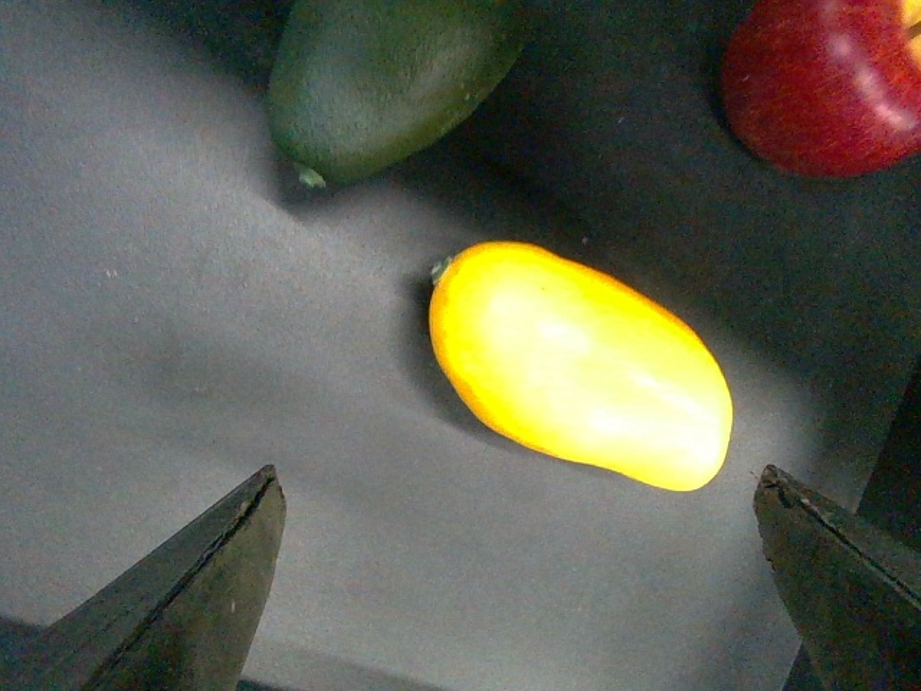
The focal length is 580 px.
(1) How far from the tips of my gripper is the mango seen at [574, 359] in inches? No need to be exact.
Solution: 3
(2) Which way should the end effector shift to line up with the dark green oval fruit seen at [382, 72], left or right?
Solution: left
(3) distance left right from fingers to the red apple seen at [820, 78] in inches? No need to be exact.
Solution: right 4
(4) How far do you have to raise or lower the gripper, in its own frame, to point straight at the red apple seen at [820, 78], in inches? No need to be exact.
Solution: up 2
